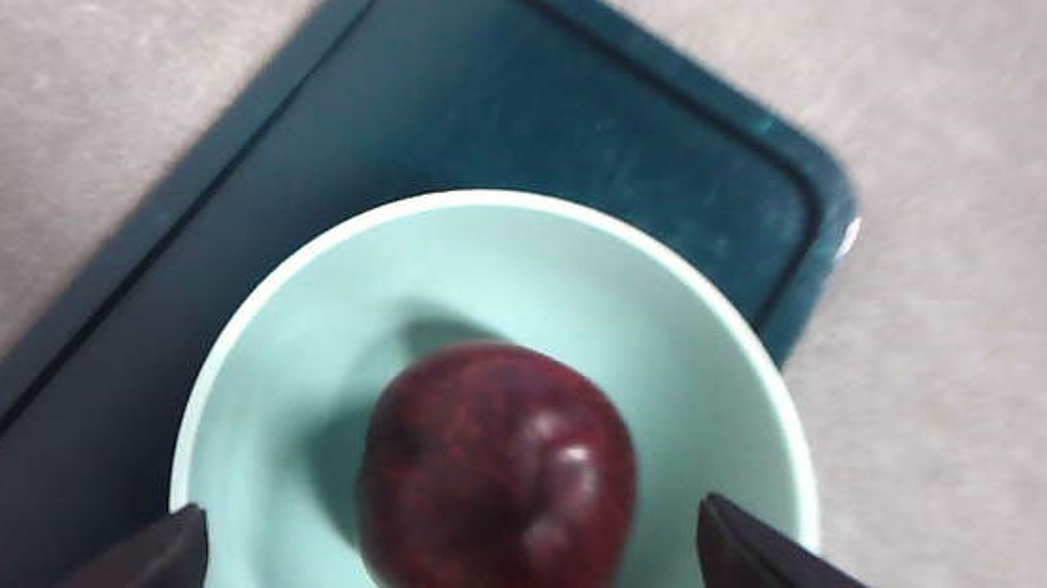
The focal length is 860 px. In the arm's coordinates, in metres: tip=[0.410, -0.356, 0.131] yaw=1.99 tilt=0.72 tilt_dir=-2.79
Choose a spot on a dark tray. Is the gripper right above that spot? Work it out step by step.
Dark tray: pixel (554, 89)
Where the gripper would land: (450, 551)
Offset right in the picture ≈ 0.033 m
Offset up in the picture ≈ 0.138 m
Picture right, in the arm's axes = (cos(yaw), sin(yaw)) = (cos(1.99), sin(1.99)) = (-0.407, 0.913)
Picture up, in the arm's axes = (-sin(yaw), cos(yaw)) = (-0.913, -0.407)
Move = offset right × picture right + offset up × picture up = 0.033 × (-0.407, 0.913) + 0.138 × (-0.913, -0.407) = (-0.139, -0.026) m
New position = tip + move = (0.410, -0.356) + (-0.139, -0.026) = (0.271, -0.382) m
Length of the move = √((-0.139)² + (-0.026)²) = 0.141 m
Lined up (within 0.02 m)? 0.141 ≥ 0.02, so no
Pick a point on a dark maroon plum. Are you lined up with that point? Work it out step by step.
Dark maroon plum: pixel (497, 492)
Where the gripper would land: (450, 551)
Offset right in the picture ≈ 0.009 m
Offset up in the picture ≈ 0.010 m
Picture right, in the arm's axes = (cos(yaw), sin(yaw)) = (cos(1.99), sin(1.99)) = (-0.407, 0.913)
Picture up, in the arm's axes = (-sin(yaw), cos(yaw)) = (-0.913, -0.407)
Move = offset right × picture right + offset up × picture up = 0.009 × (-0.407, 0.913) + 0.010 × (-0.913, -0.407) = (-0.013, 0.004) m
New position = tip + move = (0.410, -0.356) + (-0.013, 0.004) = (0.397, -0.352) m
Length of the move = √((-0.013)² + 0.004²) = 0.014 m
Lined up (within 0.02 m)? 0.014 < 0.02, so yes
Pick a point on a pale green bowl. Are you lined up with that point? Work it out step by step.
Pale green bowl: pixel (310, 335)
Where the gripper would land: (450, 551)
Offset right in the picture ≈ -0.031 m
Offset up in the picture ≈ 0.049 m
Picture right, in the arm's axes = (cos(yaw), sin(yaw)) = (cos(1.99), sin(1.99)) = (-0.407, 0.913)
Picture up, in the arm's axes = (-sin(yaw), cos(yaw)) = (-0.913, -0.407)
Move = offset right × picture right + offset up × picture up = -0.031 × (-0.407, 0.913) + 0.049 × (-0.913, -0.407) = (-0.032, -0.048) m
New position = tip + move = (0.410, -0.356) + (-0.032, -0.048) = (0.378, -0.404) m
Length of the move = √((-0.032)² + (-0.048)²) = 0.058 m
Lined up (within 0.02 m)? 0.058 ≥ 0.02, so no
